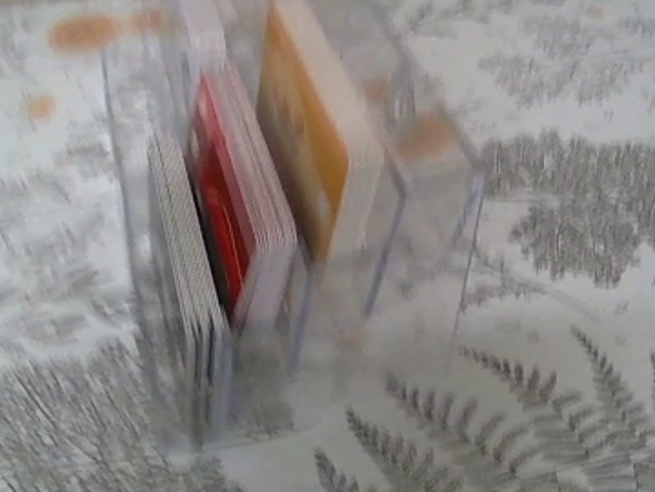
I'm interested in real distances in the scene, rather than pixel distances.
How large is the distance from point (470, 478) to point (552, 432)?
33mm

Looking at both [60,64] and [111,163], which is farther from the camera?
[60,64]

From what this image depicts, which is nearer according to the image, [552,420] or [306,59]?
[306,59]

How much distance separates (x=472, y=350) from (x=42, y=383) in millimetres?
154

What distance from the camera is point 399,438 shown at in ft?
0.786

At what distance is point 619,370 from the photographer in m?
0.254

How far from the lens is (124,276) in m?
0.285

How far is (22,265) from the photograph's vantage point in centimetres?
29.0

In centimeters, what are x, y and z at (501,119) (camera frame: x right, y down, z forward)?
(8.4, -6.2, 34.2)

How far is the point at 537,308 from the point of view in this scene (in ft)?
0.890

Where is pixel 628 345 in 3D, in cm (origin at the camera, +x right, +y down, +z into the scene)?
(10.9, 3.6, 26.1)

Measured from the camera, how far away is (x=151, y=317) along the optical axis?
272 millimetres

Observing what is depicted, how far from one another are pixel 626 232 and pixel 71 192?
9.46 inches

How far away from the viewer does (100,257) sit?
11.46 inches

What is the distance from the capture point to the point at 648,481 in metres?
0.229

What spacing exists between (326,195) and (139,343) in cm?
10.9

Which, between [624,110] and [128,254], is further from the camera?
[624,110]

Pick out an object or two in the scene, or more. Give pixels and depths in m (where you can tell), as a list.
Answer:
- clear box [437, 212]
- cards [224, 221]: 0.217 m
